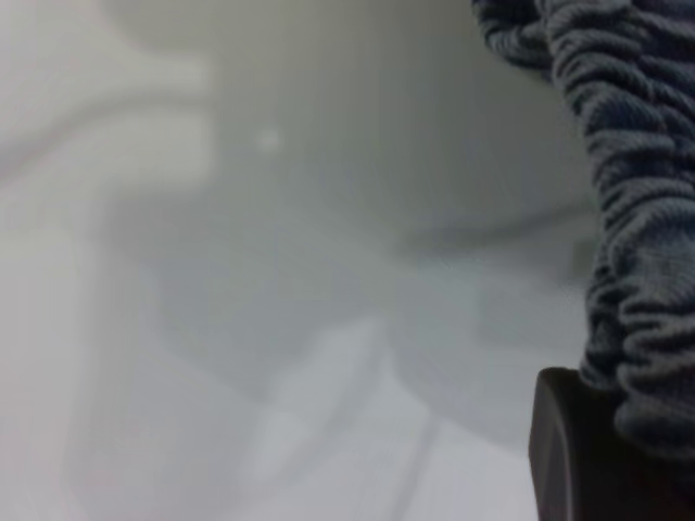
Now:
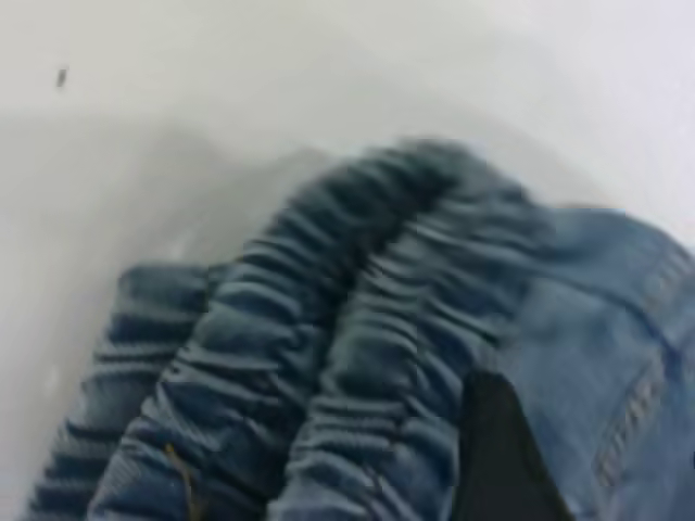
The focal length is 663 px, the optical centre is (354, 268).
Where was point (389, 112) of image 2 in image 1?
out of view
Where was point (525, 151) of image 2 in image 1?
out of view
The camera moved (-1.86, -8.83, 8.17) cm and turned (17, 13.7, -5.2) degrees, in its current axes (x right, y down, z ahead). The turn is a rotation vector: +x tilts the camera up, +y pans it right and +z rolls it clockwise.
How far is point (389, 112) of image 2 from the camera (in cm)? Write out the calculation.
Match in image 1: out of view, so can't triangulate
Depth by eye ≈ 17.4 cm
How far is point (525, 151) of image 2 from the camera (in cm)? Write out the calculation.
Match in image 1: out of view, so can't triangulate
Depth by eye ≈ 19.3 cm
